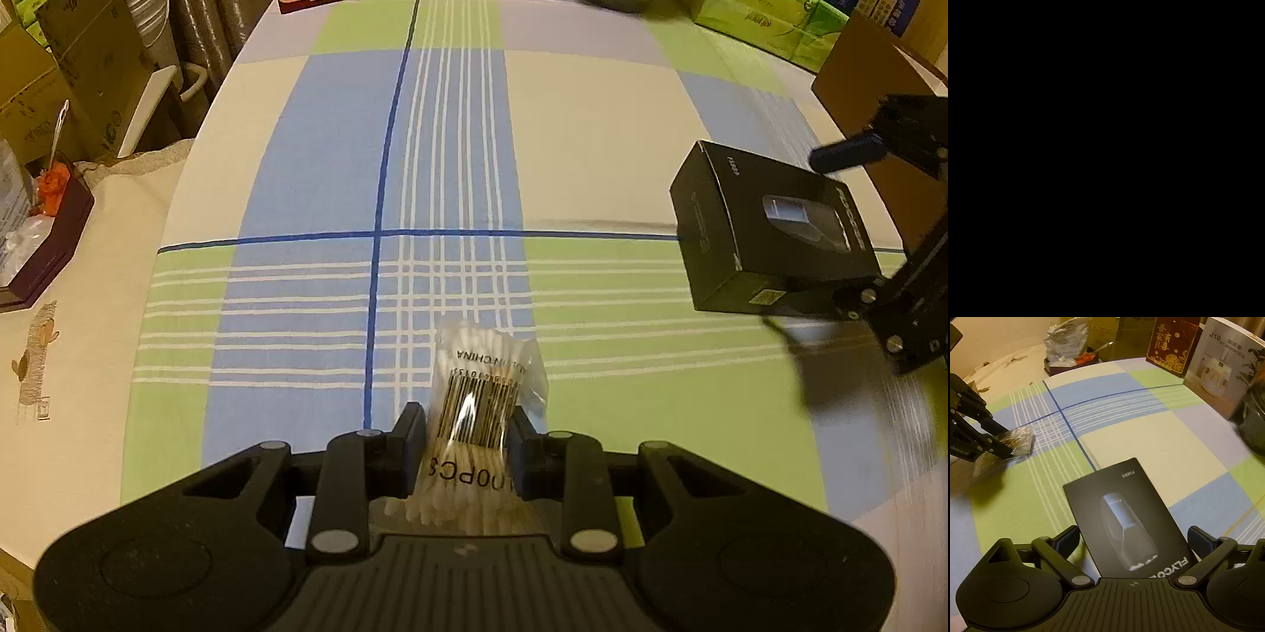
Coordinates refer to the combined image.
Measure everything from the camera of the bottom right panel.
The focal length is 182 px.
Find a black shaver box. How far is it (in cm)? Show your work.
Position in the image: (1125, 515)
Opposite edges: (1087, 546), (1167, 508)
Size in pixels = √((1167 - 1087)² + (546 - 508)²) = 89 px
Real size ≈ 7.2 cm
Distance from the camera = focal length × real size / size in pixels = 182 × 7.2 / 89 = 14.7 cm
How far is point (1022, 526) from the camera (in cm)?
16.2
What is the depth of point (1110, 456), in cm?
22.6
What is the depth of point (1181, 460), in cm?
24.3
